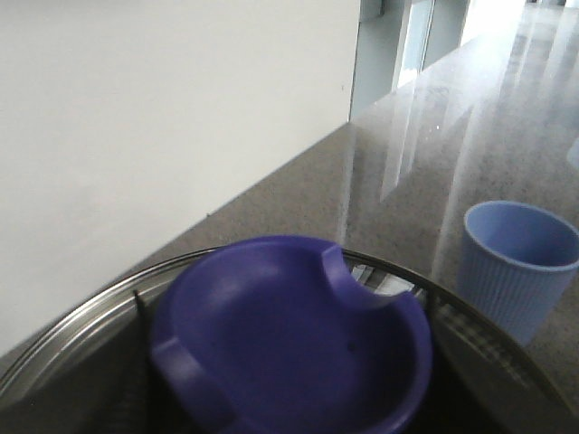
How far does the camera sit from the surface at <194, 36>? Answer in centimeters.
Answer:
40.8 centimeters
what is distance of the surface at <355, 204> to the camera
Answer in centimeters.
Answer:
55.2 centimeters
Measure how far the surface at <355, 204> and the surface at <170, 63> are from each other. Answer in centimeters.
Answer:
27.5 centimeters
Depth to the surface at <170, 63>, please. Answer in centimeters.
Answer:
39.5 centimeters
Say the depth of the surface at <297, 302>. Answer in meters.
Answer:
0.114 meters
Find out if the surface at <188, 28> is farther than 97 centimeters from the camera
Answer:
no
